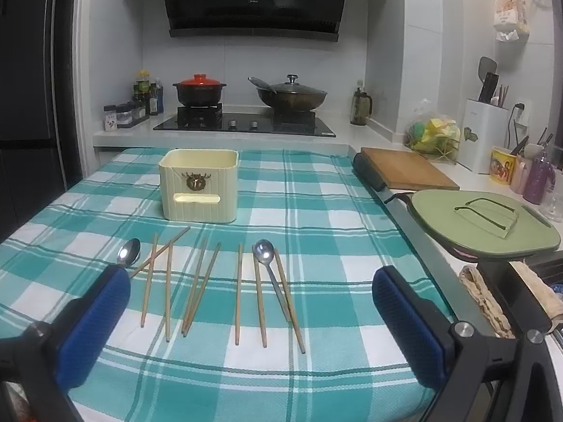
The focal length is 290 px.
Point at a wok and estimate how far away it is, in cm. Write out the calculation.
Position in the image: (291, 95)
Opposite edges: (258, 94), (325, 92)
Size in pixels = √((325 − 258)² + (94 − 92)²) = 67 px
Physical size ≈ 29.7 cm
Depth = focal length × physical size / size in pixels = 290 × 29.7 / 67 = 128.6 cm
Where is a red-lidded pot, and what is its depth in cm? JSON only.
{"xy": [197, 91], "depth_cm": 125.1}
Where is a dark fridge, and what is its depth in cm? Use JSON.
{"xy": [14, 111], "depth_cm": 101.6}
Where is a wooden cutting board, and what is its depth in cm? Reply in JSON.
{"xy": [402, 169], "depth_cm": 73.4}
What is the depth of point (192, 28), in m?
1.37
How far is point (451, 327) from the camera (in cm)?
6.5
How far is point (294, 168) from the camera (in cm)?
94.6
